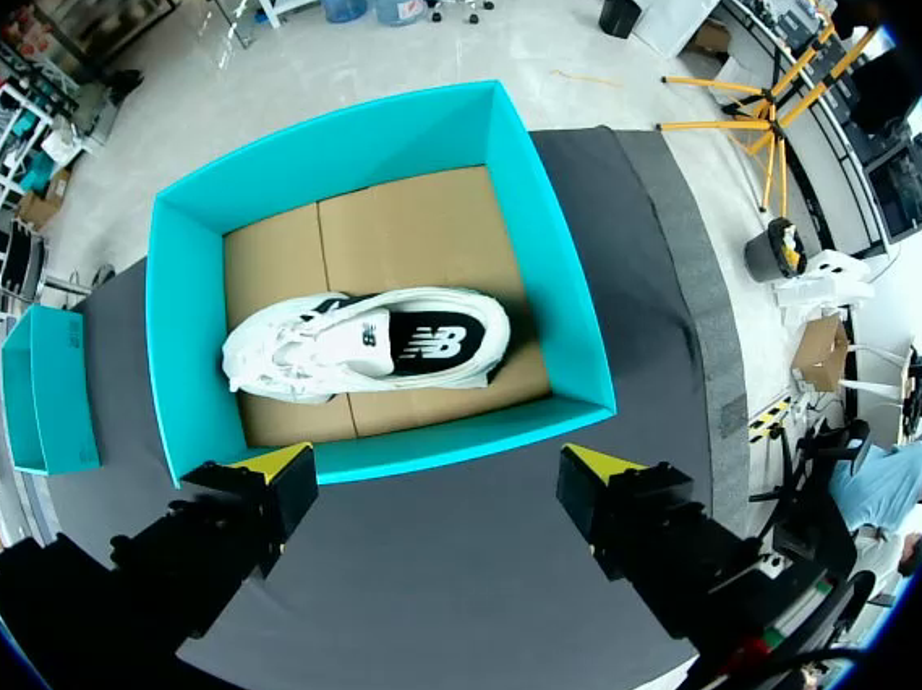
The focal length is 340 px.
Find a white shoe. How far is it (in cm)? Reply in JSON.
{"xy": [307, 349], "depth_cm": 27.1}
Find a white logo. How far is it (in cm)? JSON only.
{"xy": [439, 344], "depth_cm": 30.6}
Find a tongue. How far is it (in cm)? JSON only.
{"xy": [357, 344], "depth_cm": 26.3}
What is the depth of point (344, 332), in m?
0.266
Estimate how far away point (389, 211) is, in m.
0.374
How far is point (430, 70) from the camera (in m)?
1.323
